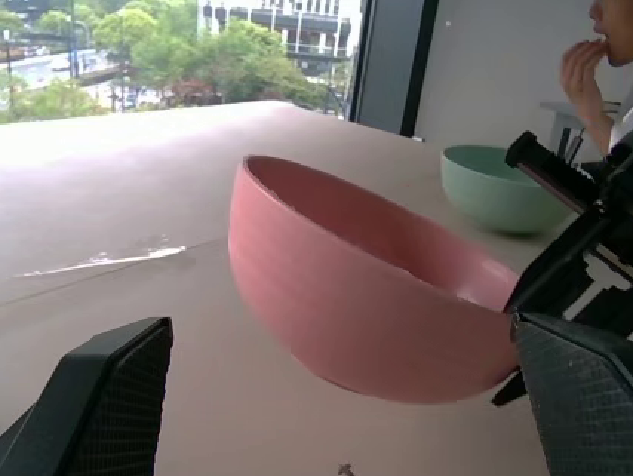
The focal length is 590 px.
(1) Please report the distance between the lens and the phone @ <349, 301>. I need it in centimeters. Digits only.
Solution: Phone not found.
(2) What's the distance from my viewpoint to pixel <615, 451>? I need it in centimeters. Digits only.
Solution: 7.2
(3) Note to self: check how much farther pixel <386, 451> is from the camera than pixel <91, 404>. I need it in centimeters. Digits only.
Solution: 18.3
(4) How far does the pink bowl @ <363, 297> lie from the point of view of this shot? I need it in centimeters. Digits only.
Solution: 18.1
